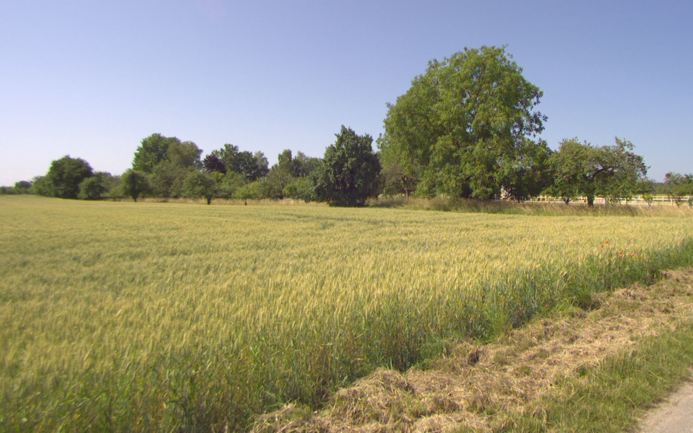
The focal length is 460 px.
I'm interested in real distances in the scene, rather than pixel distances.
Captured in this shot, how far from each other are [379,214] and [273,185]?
151 ft

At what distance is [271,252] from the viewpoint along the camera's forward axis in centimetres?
1023

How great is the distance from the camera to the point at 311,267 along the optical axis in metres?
7.71

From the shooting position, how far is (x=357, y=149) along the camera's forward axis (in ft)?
142

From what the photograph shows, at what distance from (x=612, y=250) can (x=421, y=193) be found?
3208cm

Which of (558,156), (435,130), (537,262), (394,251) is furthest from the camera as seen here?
(435,130)

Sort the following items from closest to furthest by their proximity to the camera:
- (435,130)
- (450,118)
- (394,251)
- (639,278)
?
(639,278) < (394,251) < (450,118) < (435,130)

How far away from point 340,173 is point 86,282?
3635 cm

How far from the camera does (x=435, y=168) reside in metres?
40.7

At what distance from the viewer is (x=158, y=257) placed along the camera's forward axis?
9.86 metres

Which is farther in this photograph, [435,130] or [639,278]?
[435,130]

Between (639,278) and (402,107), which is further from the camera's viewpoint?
(402,107)

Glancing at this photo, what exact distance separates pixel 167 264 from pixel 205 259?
0.85 metres

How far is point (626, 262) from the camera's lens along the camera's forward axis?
7.69 metres

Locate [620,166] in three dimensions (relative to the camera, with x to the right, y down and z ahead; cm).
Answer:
(2066, -360, 3301)

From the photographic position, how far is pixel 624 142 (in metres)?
32.7

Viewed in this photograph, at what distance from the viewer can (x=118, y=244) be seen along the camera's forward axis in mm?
12255

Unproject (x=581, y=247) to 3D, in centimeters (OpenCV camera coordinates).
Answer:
(458, 58, 868)

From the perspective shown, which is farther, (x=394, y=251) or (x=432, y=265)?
(x=394, y=251)

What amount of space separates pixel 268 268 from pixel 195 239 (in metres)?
6.33

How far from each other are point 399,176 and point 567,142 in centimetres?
2227

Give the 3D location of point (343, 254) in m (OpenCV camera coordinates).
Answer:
(-0.05, 0.76, 9.66)

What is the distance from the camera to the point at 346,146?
42.8 meters
